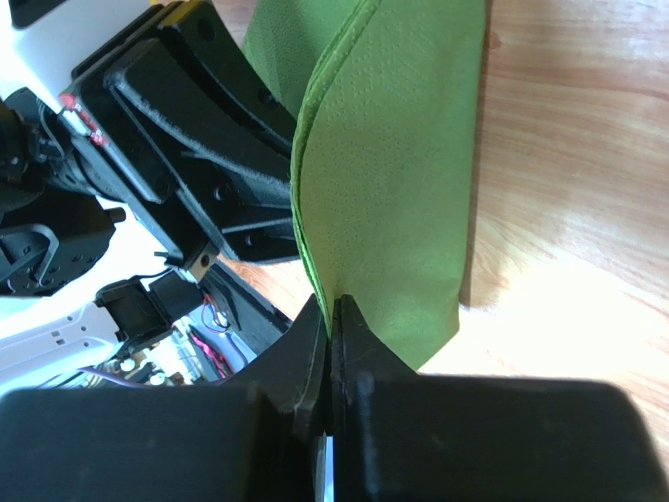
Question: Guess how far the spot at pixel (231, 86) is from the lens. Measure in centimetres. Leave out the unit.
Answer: 16.6

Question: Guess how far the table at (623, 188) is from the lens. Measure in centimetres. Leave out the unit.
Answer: 12.1

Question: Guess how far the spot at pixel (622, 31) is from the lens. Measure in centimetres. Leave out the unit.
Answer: 10.2

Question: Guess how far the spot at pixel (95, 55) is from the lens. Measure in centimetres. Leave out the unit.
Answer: 15.1

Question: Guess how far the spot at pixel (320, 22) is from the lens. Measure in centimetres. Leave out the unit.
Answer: 17.8

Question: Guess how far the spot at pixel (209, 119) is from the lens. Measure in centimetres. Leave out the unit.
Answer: 15.8

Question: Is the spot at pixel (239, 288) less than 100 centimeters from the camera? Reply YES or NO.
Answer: YES

